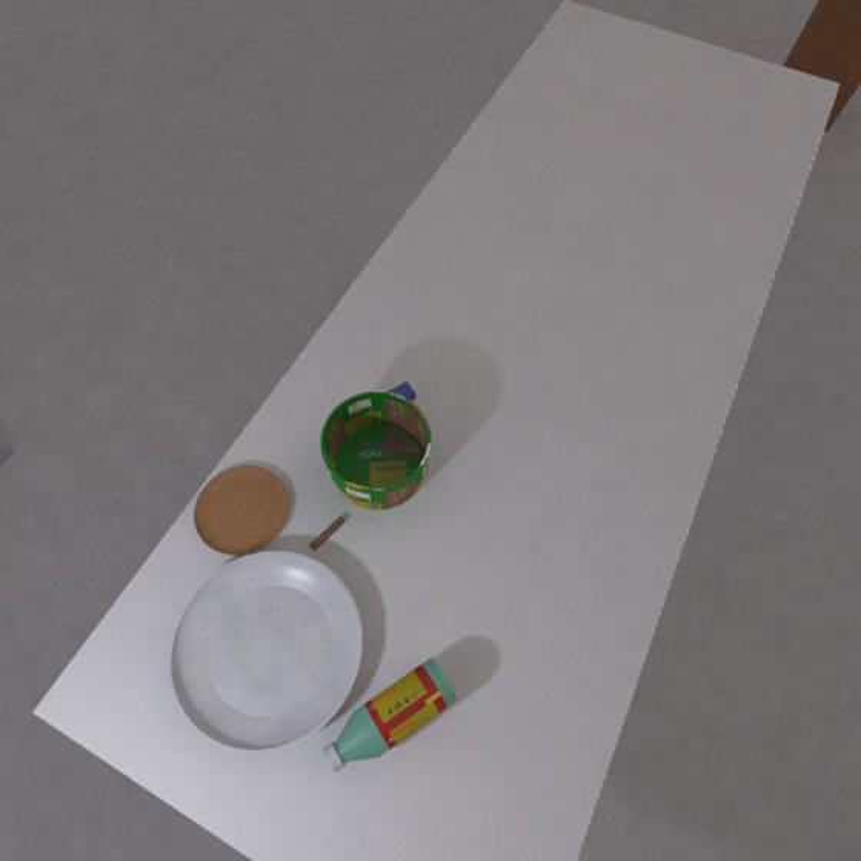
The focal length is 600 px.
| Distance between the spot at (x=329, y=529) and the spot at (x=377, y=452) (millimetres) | 139 |
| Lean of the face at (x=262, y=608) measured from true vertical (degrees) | 90 |
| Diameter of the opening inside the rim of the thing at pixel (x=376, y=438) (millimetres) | 144 |
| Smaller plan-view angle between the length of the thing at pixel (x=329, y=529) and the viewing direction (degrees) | 41 |
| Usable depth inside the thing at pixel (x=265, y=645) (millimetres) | 27 |
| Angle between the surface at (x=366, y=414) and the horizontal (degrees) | 86 |
